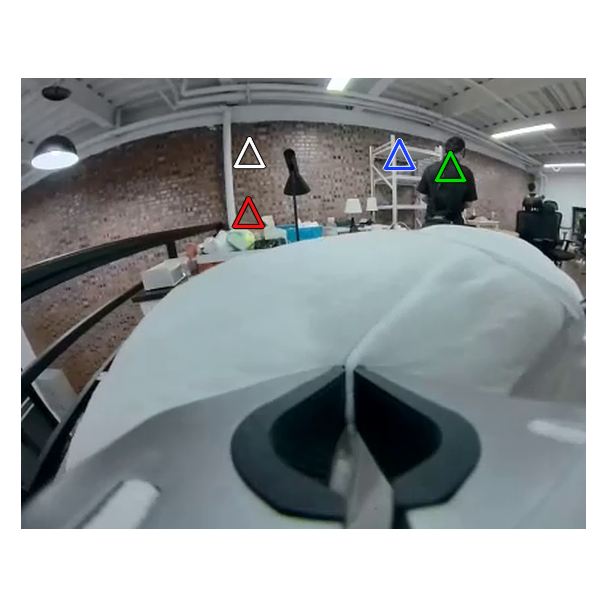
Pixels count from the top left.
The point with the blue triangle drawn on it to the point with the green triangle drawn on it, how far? Approximately 5.5 feet.
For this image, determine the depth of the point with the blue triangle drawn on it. Roughly 7.4 feet.
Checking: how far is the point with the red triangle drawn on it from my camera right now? Close to 8.7 feet.
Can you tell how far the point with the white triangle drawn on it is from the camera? It's roughly 7.6 feet from the lens.
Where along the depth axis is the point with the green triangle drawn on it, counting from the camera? 3.5 feet.
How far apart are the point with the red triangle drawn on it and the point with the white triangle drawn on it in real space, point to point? It comes to 2.8 feet.
